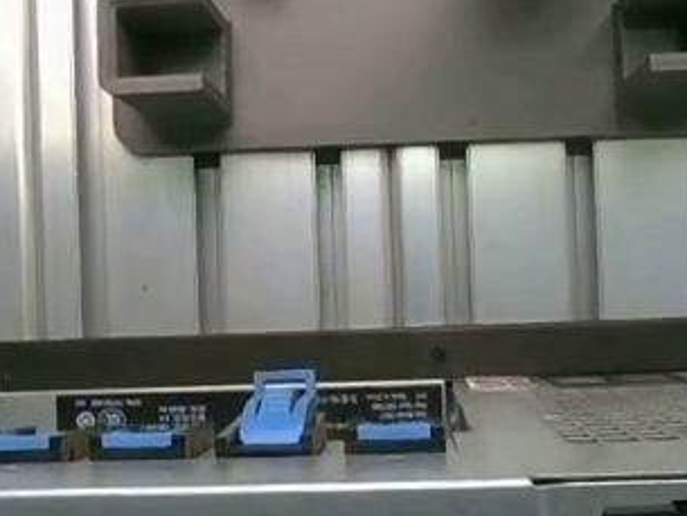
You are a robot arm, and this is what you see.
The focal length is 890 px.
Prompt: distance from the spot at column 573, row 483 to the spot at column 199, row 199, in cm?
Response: About 20.1 cm.

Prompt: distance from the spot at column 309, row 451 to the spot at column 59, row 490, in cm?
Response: About 3.8 cm.

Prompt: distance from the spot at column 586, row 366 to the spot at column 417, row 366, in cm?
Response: About 5.1 cm.

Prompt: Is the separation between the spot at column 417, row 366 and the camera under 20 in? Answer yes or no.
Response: Yes.

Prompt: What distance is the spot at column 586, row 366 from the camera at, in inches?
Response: About 10.4 in.

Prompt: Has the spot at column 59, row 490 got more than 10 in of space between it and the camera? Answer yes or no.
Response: No.

